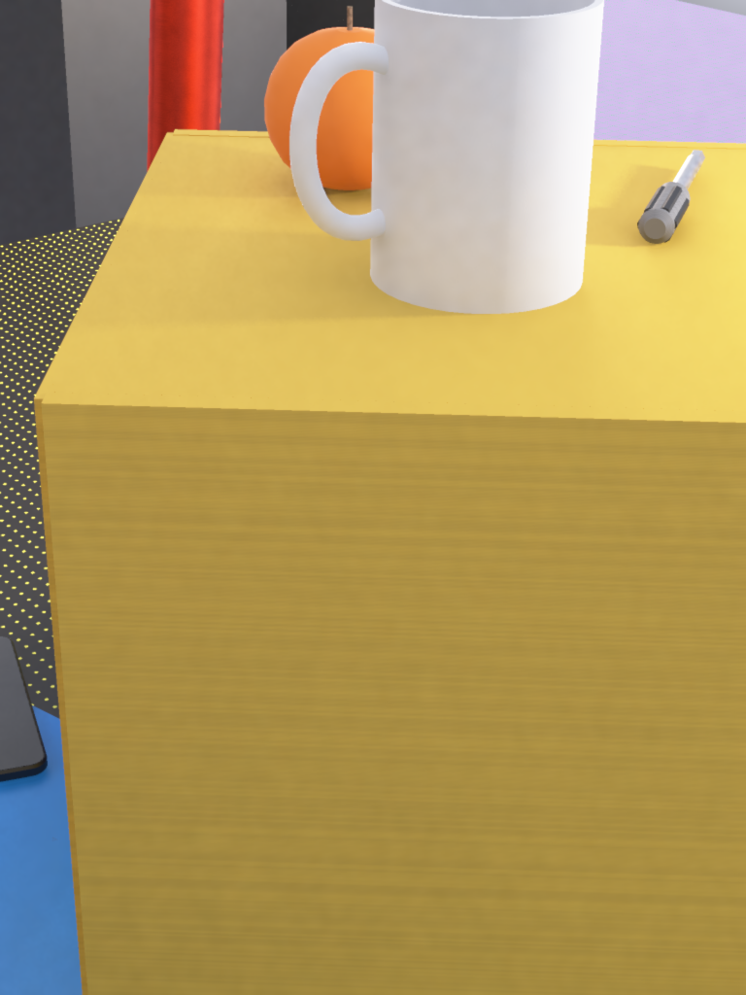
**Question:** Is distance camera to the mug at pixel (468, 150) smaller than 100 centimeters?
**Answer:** yes

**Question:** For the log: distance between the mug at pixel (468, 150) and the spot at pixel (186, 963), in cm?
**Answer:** 33.7

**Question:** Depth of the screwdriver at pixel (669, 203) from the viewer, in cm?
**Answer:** 73.2

